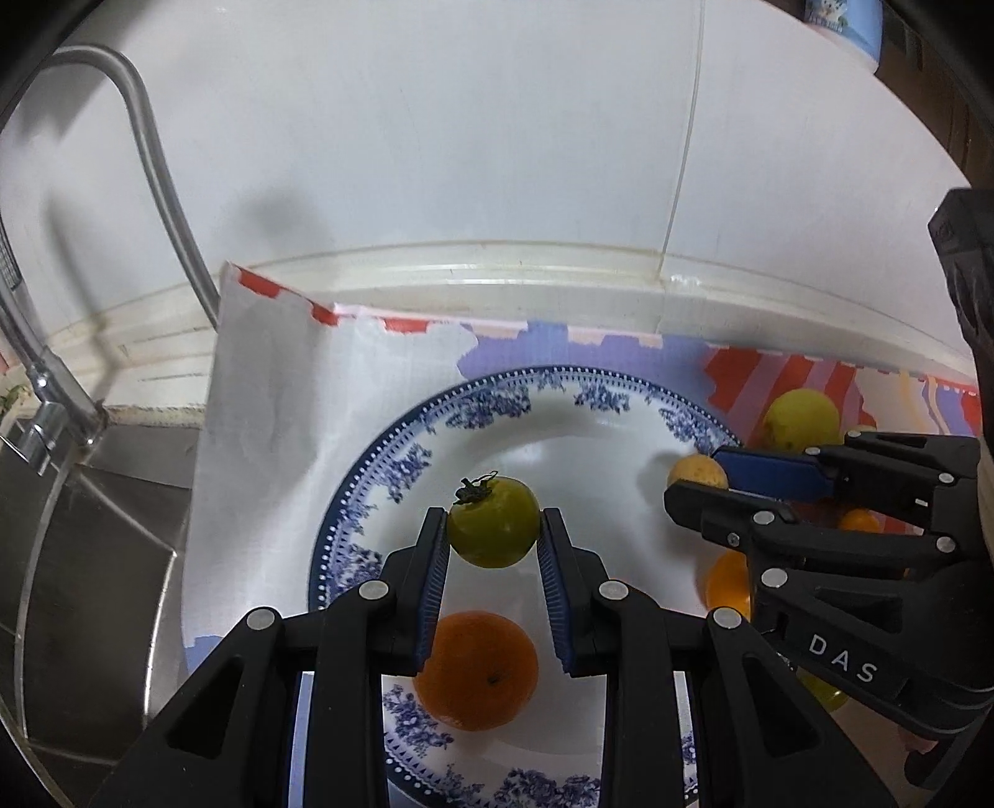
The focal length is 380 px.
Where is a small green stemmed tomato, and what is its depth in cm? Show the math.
Location: (494, 521)
Edge pixels: (475, 566), (512, 478)
Apparent size = √((512 - 475)² + (566 - 478)²) = 95 px
Actual size ≈ 2.8 cm
Distance from the camera = focal length · actual size / apparent size = 380 · 2.8 / 95 = 11.2 cm
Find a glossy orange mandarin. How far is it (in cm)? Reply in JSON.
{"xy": [476, 672], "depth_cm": 9.4}
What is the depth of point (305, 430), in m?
0.182
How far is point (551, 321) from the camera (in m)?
0.226
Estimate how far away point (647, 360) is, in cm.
21.5
